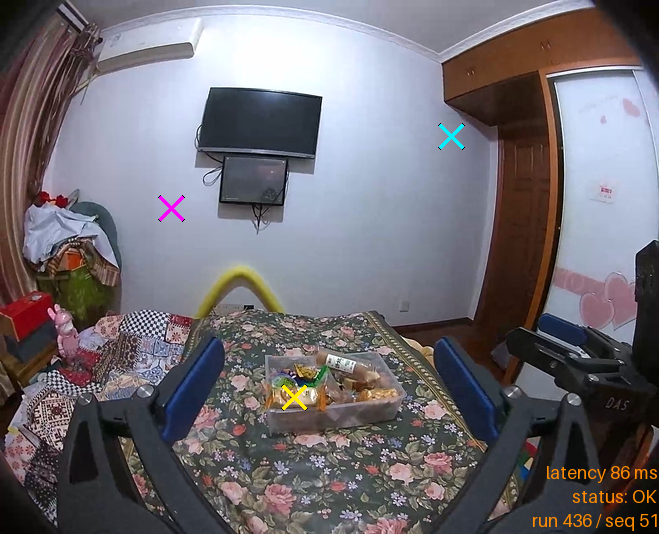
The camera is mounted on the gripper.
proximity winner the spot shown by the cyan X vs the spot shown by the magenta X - The spot shown by the magenta X.
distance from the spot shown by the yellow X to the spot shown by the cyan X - 2.19 m.
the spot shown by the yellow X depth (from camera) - 0.37 m.
